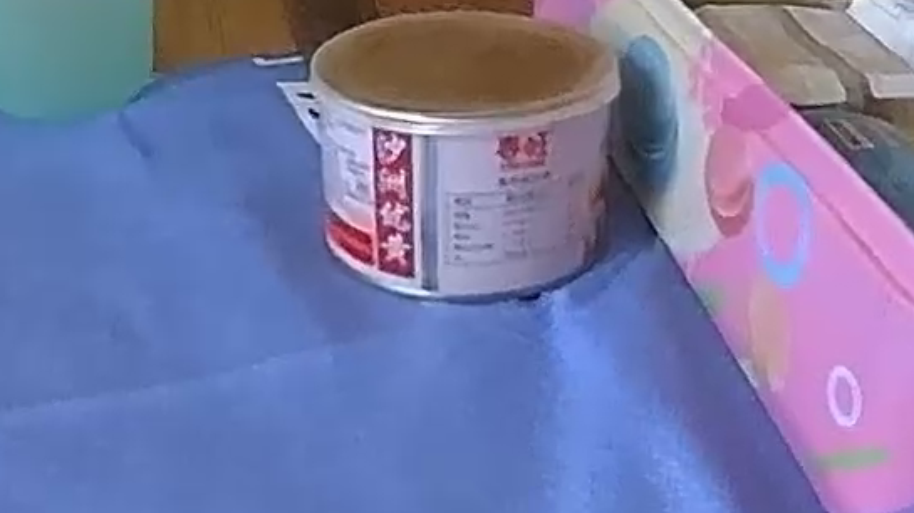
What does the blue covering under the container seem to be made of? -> Some kind of fabric
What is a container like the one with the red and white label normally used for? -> It is normally used for storing and preserving food.
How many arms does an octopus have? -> Eight arms
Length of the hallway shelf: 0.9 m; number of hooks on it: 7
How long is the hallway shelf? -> The hallway shelf is 0.9 m long.
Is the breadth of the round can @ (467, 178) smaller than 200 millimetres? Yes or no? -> Yes
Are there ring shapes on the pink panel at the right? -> Yes, the pink panel has ring shapes on it.
